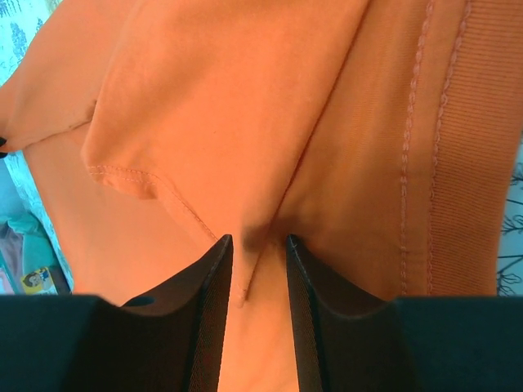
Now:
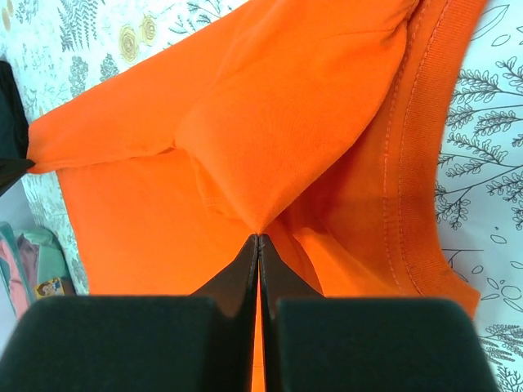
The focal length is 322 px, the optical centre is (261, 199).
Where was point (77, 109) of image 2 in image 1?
[22, 90]
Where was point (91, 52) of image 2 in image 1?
[24, 17]
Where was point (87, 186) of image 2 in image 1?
[53, 177]
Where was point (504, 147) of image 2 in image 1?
out of view
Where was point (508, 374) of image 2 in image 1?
out of view
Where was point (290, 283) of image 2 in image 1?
on the gripper
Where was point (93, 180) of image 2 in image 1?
[56, 170]
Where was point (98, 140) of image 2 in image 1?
[47, 127]
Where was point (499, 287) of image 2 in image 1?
out of view
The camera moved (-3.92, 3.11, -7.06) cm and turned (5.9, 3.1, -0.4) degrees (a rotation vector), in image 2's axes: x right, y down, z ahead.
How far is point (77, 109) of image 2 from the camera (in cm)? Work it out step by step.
Same point in image 1: (22, 90)
Lens distortion: small
Without the rotation = (22, 90) rotated by (-5.9, -3.1, 0.4) degrees = (2, 120)
Parallax in x = 2 - 77 = -75 px
Pixels from centre = 2 - 261 = -259 px
Depth = (focal length × move right - pixels from centre × move ahead) / parallax = (322 × (-3.92) - (-259) × (-7.06)) / (-75) = (-1262.24 - 1828.54) / (-75) = -3090.78 / (-75) = 41.2 cm
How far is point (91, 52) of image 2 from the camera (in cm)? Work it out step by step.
Same point in image 1: (24, 17)
Lens distortion: small
Without the rotation = (24, 17) rotated by (-5.9, -3.1, 0.4) degrees = (11, 50)
Parallax in x = 11 - 91 = -80 px
Pixels from centre = 11 - 261 = -250 px
Depth = (focal length × move right - pixels from centre × move ahead) / parallax = (322 × (-3.92) - (-250) × (-7.06)) / (-80) = (-1262.24 - 1765) / (-80) = -3027.24 / (-80) = 37.8 cm
